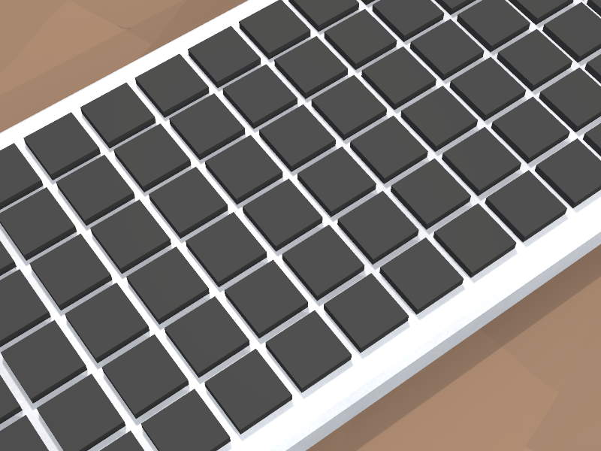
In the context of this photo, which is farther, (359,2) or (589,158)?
(359,2)

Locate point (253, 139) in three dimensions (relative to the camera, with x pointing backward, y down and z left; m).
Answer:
(-0.325, -0.025, 0.014)

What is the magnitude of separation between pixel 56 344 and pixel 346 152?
98mm

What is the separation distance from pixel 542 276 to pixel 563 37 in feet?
0.267

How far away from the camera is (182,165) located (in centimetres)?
32.1

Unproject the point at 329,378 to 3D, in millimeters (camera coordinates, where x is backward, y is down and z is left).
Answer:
(-289, 39, -7)

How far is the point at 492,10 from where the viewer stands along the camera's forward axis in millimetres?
351

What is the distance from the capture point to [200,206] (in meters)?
0.313

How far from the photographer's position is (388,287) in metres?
0.303

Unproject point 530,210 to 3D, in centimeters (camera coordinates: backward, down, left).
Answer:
(-31.2, -0.4, -6.4)

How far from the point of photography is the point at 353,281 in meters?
0.304

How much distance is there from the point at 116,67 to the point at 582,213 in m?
0.154

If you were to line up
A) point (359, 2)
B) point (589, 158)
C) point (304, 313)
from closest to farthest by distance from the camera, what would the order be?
1. point (304, 313)
2. point (589, 158)
3. point (359, 2)

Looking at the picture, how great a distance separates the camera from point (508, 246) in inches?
12.06

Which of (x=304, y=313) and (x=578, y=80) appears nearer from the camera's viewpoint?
(x=304, y=313)

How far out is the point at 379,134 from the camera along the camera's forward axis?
326mm

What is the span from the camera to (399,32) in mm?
348

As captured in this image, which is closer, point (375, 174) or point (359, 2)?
point (375, 174)

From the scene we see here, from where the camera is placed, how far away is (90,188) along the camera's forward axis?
31.6 cm

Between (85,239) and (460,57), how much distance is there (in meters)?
0.125

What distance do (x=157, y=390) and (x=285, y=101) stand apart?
0.321 ft

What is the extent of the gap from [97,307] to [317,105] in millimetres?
89

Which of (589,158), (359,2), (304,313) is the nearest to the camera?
(304,313)
